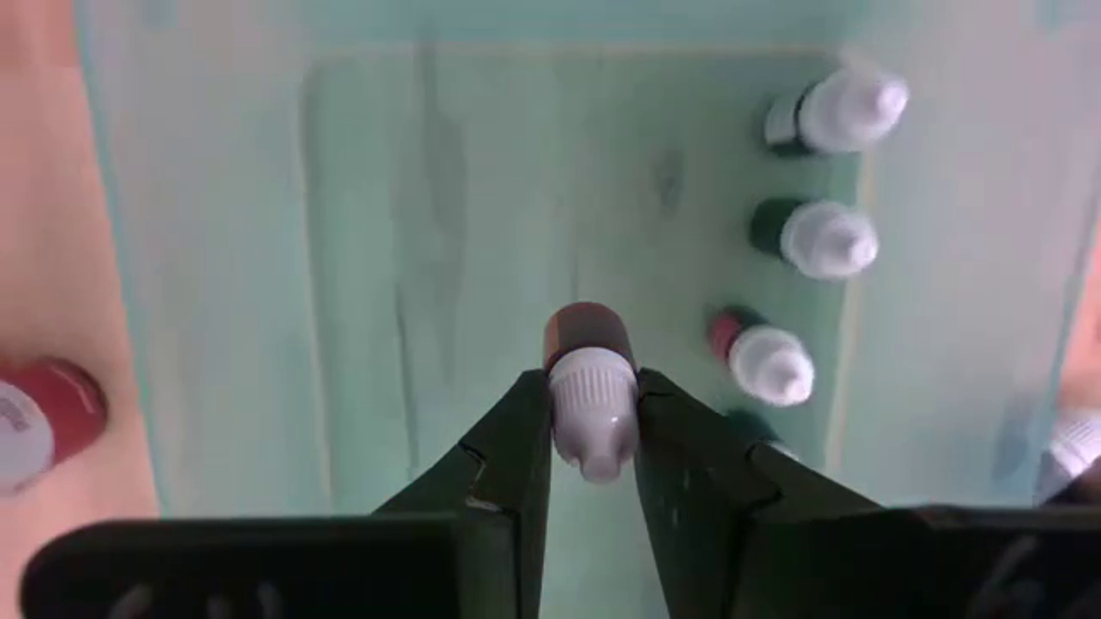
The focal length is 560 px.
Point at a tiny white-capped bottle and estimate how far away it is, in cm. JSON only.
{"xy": [828, 119], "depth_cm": 12.7}
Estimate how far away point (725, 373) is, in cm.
17.9
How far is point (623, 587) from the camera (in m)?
0.196
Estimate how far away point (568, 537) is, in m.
0.193
